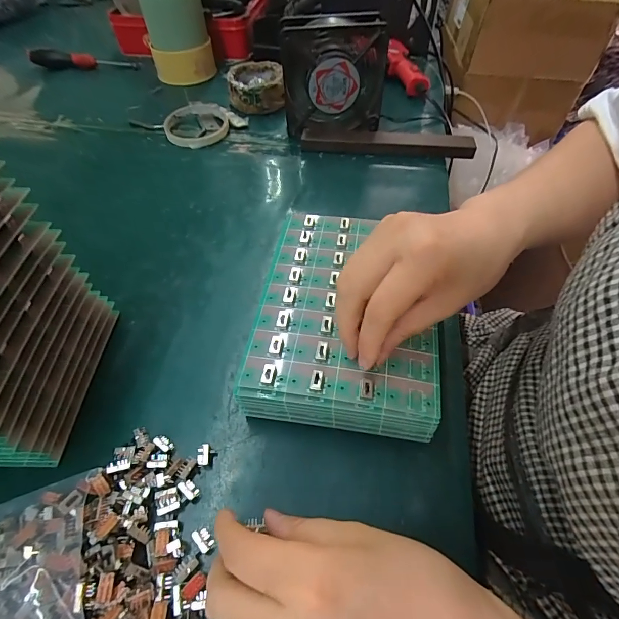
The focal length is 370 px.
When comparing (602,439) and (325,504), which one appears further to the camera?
(325,504)

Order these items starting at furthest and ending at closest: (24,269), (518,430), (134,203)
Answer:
(134,203)
(518,430)
(24,269)

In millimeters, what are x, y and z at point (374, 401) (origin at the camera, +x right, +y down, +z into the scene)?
(39, 55, 219)

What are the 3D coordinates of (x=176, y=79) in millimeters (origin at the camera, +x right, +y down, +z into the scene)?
(-208, -360, 574)

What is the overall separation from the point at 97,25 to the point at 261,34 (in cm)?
51.3

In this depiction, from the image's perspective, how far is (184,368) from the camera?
0.925 feet

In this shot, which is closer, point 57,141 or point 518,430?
point 518,430

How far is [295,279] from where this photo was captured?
0.276m

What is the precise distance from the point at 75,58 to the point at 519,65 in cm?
86.9

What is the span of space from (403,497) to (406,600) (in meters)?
0.078

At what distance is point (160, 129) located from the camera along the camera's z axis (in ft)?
1.620

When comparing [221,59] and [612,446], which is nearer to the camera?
[612,446]

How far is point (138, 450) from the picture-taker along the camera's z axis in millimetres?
241

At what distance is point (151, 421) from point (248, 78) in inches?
20.01

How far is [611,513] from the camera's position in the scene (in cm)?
15.9

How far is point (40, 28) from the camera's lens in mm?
785

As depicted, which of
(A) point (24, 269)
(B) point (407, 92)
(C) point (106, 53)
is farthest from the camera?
(C) point (106, 53)

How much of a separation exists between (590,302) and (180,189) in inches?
15.45

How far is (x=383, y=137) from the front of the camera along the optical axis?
445 mm

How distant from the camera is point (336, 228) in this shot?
311 millimetres

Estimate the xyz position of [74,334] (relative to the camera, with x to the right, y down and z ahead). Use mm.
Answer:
(-168, 18, 263)

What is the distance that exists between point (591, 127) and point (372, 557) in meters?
0.360

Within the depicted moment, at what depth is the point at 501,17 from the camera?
73.1 cm
